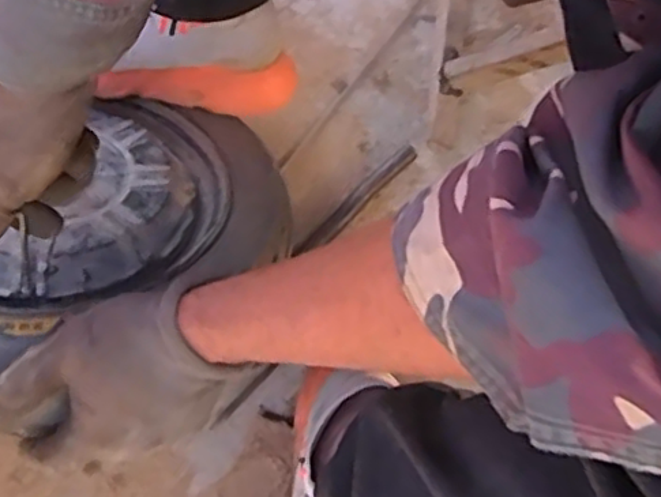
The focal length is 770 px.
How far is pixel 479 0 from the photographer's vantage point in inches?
30.81

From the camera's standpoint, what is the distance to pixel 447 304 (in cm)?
31.0

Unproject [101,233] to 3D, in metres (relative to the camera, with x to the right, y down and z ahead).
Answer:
(-0.157, -0.011, 0.517)

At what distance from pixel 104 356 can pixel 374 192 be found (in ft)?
1.18

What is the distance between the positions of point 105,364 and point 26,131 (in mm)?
131

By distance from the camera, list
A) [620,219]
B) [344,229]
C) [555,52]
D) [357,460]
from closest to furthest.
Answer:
[620,219]
[357,460]
[555,52]
[344,229]

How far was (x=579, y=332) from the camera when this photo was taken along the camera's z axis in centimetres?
23.8

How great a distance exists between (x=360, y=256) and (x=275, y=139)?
0.40 metres

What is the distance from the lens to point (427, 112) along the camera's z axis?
2.448 ft

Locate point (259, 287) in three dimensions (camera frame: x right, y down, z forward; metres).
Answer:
(-0.037, 0.020, 0.399)

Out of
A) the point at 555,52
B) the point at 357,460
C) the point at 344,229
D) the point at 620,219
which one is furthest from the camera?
the point at 344,229

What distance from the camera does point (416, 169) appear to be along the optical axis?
73.1 centimetres

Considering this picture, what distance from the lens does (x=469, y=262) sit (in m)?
0.30

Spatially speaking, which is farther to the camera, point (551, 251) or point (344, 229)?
point (344, 229)

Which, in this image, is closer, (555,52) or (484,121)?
(555,52)

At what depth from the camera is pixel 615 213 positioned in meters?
0.24

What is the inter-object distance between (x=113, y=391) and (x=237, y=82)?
0.31 metres

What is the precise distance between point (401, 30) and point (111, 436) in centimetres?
51.2

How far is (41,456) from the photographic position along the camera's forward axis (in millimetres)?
448

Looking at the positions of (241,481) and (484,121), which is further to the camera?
(484,121)

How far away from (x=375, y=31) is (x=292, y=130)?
0.14 m

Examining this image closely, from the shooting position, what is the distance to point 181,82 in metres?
0.61

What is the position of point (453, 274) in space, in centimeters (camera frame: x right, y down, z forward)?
(4.8, 1.0, 30.7)
